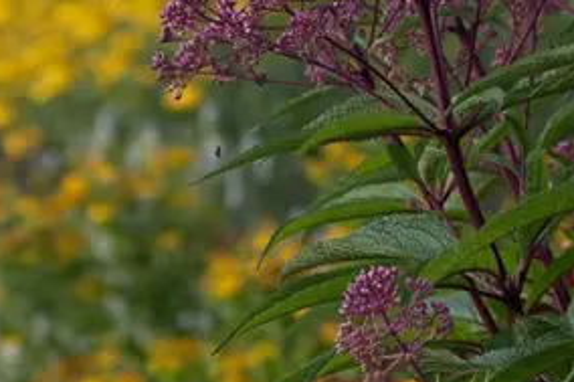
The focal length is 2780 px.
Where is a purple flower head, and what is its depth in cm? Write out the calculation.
Location: (389, 320)
Edges: (342, 352), (431, 290)
Apparent size = sqrt((431 - 342)**2 + (352 - 290)**2) = 108 px
Physical size ~ 6.0 cm
Distance = focal length * physical size / apparent size = 2780 * 6.0 / 108 = 154.4 cm
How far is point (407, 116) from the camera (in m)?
1.60
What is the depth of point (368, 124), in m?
1.58
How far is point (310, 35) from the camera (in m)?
1.60
